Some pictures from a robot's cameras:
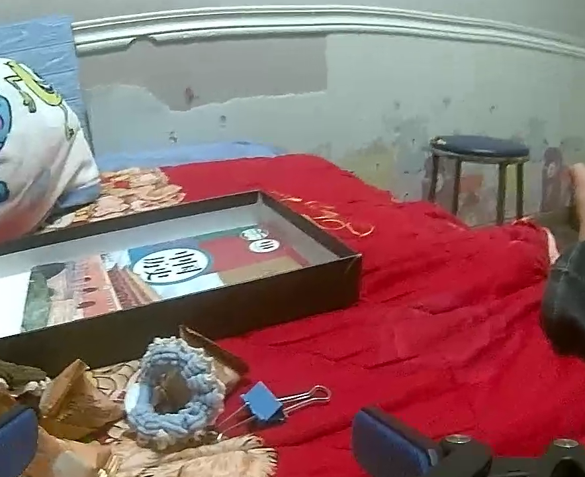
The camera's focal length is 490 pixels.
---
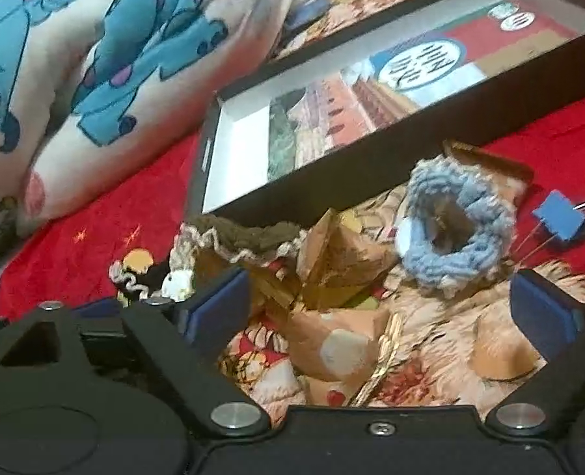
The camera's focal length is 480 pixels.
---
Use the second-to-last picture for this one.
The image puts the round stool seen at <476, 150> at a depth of 125.1 cm.
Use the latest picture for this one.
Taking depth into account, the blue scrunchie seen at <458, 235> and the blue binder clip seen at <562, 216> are 5.1 cm apart.
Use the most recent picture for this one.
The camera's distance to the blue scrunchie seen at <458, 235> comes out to 22.2 cm.
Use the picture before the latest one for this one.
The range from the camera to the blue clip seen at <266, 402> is 26.7 cm.
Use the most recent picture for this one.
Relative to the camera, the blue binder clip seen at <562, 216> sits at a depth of 19.3 cm.
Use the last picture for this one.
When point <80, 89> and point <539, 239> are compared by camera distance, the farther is point <80, 89>.
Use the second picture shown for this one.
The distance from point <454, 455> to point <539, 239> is 17.8 cm.
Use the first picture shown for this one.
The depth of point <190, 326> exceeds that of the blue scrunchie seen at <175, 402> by 6.9 cm.
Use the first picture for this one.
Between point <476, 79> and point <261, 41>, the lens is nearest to point <261, 41>.
